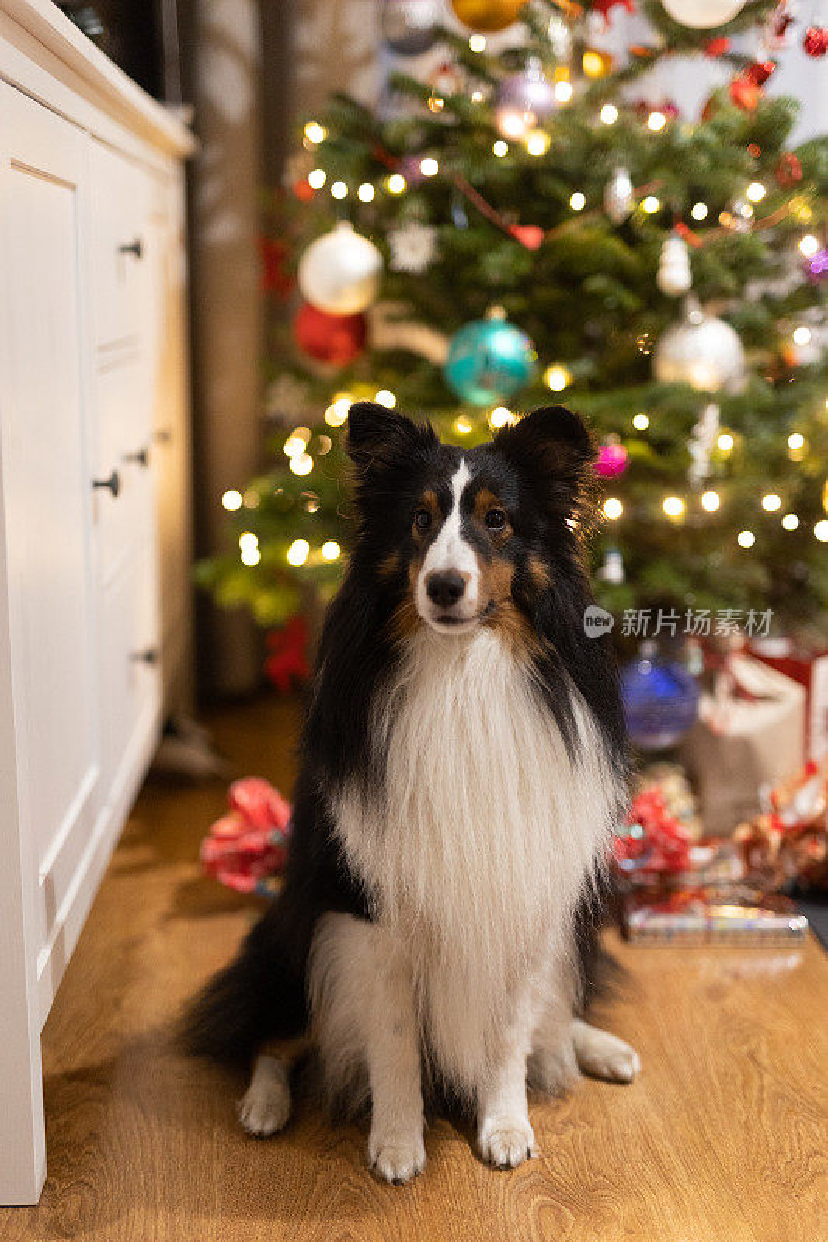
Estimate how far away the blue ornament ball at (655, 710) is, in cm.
239.3
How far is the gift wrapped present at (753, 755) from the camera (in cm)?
251.6
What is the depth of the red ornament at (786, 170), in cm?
227.1
